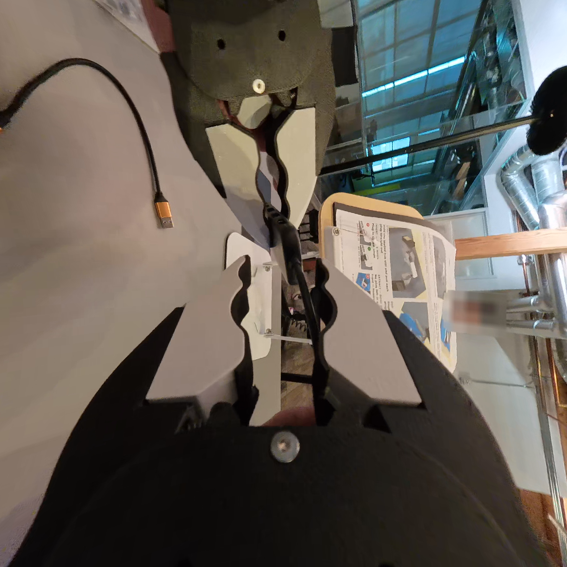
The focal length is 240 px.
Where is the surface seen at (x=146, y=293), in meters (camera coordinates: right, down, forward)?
(-0.150, 0.011, 0.260)

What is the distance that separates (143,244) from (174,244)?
43mm

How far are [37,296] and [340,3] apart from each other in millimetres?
5830

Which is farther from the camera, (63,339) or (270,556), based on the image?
(63,339)

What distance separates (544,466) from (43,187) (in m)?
5.388

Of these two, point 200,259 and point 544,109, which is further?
point 544,109

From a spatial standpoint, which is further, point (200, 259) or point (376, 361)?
point (200, 259)

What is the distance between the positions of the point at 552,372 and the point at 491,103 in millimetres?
4086

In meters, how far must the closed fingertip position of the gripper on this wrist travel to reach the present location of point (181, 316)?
0.079

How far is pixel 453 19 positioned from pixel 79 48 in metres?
6.525

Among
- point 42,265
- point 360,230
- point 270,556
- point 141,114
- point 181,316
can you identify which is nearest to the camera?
point 270,556

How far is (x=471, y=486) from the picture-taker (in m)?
0.047

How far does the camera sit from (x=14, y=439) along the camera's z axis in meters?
0.164

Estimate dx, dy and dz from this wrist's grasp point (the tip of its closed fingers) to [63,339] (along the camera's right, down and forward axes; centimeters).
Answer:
(-17.8, 6.0, 4.0)

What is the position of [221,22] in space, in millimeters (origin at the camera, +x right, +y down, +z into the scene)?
(-29, -119, 109)

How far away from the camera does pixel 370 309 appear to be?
9.4cm

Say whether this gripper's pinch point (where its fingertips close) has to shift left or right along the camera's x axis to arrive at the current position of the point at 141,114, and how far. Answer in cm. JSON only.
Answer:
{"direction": "left", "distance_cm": 16.0}

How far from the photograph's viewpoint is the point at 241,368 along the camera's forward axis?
7.1cm

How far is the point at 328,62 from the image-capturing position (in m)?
0.132

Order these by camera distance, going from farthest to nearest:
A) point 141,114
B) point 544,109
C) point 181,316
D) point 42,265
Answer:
1. point 544,109
2. point 141,114
3. point 42,265
4. point 181,316

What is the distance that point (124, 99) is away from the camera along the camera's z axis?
25.1 cm

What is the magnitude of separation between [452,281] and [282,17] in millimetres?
610

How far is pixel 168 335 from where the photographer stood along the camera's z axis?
0.266 ft

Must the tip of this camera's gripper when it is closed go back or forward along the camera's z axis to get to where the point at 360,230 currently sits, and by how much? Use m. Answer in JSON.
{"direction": "forward", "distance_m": 0.238}

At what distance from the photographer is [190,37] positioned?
10.8 centimetres

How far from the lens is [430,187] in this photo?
479.3cm

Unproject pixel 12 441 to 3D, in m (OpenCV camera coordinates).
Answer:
(-0.185, 0.108, 0.163)
